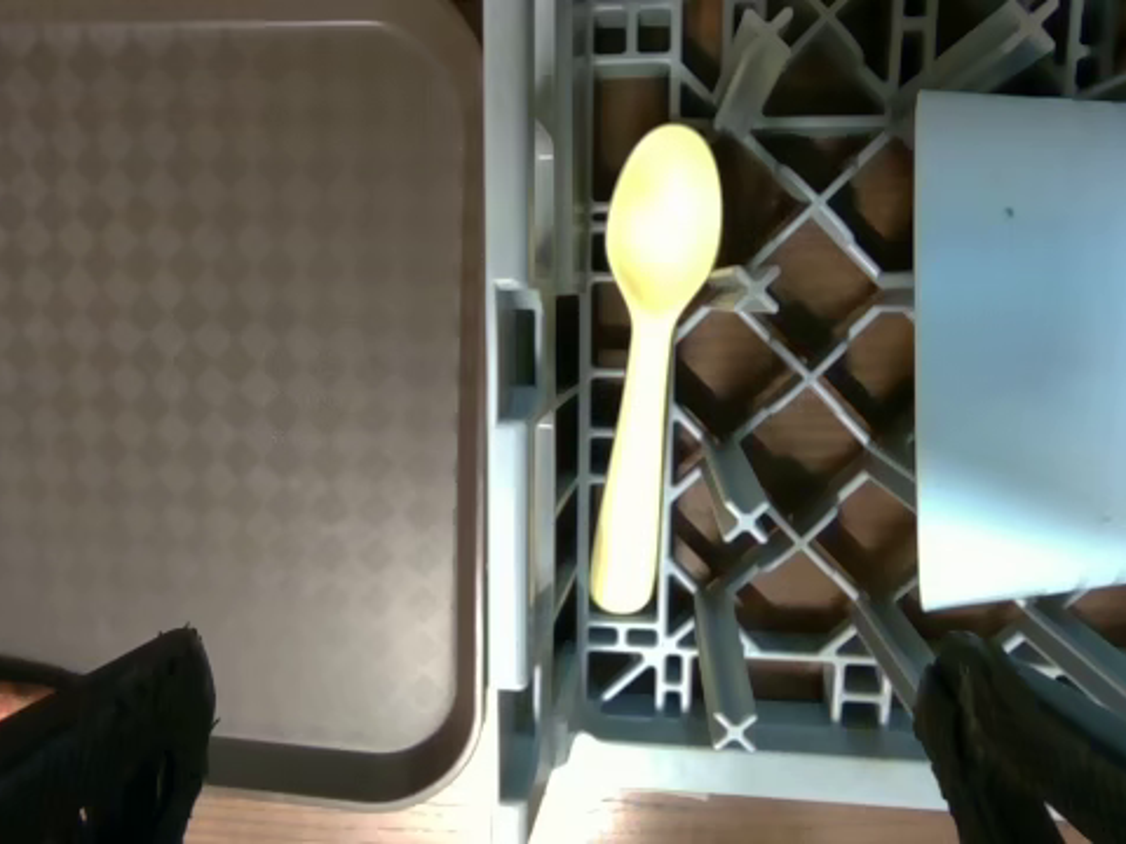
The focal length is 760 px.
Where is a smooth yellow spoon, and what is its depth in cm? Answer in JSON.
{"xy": [667, 195], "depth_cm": 21.2}
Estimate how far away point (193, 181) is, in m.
0.271
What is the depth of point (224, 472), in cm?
28.7
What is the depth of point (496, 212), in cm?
16.3
